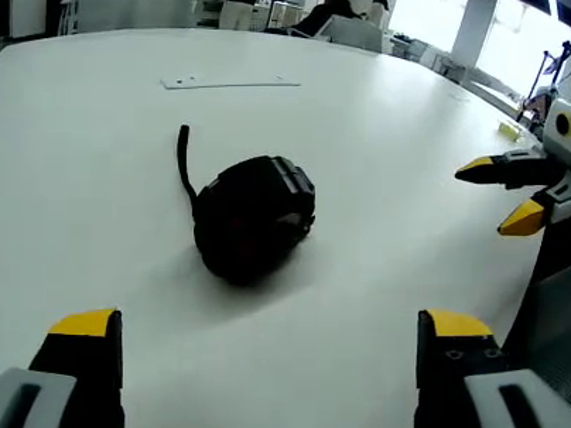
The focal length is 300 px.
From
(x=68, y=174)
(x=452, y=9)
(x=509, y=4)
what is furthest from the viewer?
(x=452, y=9)

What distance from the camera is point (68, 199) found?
23.0 centimetres

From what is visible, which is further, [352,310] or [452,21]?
[452,21]

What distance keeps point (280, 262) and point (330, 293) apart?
1.92 inches

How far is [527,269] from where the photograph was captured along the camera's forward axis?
315 millimetres

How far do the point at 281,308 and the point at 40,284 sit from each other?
189mm

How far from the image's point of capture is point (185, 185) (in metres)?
0.283

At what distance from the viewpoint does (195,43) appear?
0.746m

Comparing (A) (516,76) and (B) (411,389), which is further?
(A) (516,76)

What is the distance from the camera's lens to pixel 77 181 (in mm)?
250

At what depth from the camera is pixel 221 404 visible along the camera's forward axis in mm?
153

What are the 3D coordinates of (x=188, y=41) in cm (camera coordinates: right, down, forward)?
(-29.1, -50.5, 74.5)

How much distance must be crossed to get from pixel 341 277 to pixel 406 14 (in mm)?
6988

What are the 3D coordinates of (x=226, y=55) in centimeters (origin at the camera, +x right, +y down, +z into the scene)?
(-15.4, -40.8, 68.7)

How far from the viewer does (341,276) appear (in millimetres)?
252

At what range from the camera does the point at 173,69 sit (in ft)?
1.734

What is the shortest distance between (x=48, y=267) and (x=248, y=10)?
3.121m

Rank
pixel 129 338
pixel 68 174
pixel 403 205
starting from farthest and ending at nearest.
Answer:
pixel 403 205 → pixel 68 174 → pixel 129 338

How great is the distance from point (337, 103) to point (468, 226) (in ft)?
1.189

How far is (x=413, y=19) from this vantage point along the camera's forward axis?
4979mm

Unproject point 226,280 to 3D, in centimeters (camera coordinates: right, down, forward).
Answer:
(-4.5, 5.2, 22.3)

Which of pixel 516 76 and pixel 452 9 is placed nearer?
pixel 516 76

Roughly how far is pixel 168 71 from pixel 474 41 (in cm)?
613.2
